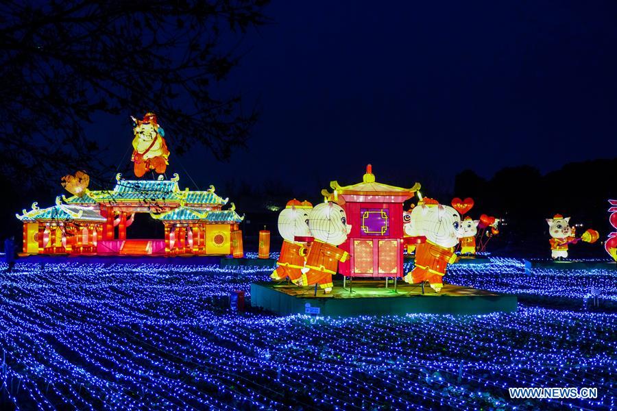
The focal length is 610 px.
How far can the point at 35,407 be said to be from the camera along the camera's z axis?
5398 mm

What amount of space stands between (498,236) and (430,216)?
29447 millimetres

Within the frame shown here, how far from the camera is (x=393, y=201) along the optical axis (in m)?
12.3

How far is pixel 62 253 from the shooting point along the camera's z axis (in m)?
22.1

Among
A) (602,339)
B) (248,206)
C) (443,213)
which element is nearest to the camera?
(602,339)

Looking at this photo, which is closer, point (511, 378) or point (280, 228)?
point (511, 378)

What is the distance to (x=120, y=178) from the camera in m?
4.57

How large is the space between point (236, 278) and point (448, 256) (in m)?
7.73

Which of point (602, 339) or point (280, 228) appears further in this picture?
point (280, 228)

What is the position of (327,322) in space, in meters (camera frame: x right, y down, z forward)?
(0.30, 1.86, 9.66)

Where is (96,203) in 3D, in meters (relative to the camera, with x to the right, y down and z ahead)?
(-8.12, -0.07, 23.27)

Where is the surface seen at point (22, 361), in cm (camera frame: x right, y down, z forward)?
(-325, 177, 689)

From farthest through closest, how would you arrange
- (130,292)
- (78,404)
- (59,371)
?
(130,292) → (59,371) → (78,404)

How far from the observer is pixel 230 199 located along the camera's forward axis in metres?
54.7

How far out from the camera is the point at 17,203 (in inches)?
238

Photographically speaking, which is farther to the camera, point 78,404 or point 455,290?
point 455,290

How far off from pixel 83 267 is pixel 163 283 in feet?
19.1

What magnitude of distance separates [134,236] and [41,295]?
2508 cm

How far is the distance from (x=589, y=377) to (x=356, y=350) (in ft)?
8.73

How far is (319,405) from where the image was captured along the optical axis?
18.0ft

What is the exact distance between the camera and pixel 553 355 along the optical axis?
286 inches

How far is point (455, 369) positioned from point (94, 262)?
17.5 meters

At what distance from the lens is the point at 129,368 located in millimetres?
6668
